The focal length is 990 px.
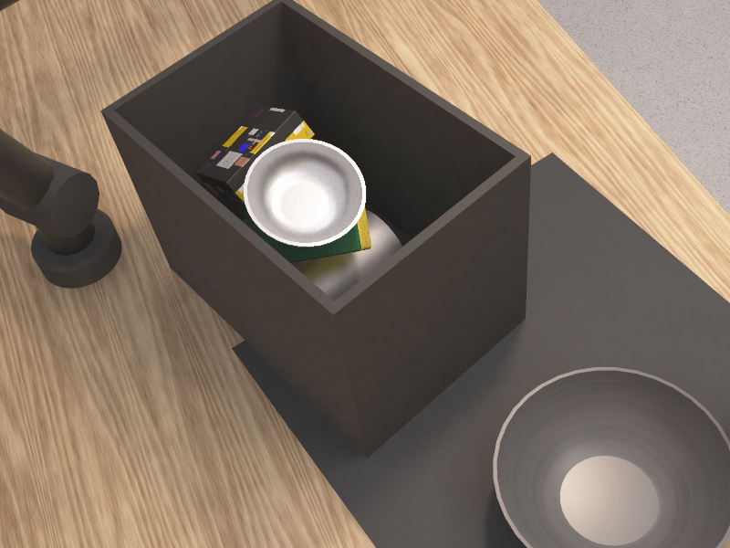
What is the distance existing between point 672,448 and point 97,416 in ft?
1.672

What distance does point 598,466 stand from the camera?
2.707 feet

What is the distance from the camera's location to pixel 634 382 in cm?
81.8

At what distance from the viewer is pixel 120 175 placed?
43.17 inches

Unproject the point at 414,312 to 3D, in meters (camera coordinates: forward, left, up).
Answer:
(0.763, -0.038, -0.030)

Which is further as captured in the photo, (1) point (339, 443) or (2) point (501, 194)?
(1) point (339, 443)

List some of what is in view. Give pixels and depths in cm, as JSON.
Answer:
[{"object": "box", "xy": [248, 148], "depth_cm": 86.6}]

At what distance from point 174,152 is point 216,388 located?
22.1 centimetres

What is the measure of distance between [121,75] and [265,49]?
35.0 centimetres

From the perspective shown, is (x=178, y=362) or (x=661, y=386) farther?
(x=178, y=362)

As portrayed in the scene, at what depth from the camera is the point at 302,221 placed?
0.829 m

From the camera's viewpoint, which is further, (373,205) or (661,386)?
(373,205)

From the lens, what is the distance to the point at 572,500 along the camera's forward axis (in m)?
0.810

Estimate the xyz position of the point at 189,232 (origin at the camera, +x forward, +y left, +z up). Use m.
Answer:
(0.854, 0.151, 0.036)

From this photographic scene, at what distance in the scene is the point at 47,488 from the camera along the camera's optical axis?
876mm

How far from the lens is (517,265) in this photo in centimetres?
84.5

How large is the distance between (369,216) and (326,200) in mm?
87

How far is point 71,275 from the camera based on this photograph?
98.6cm
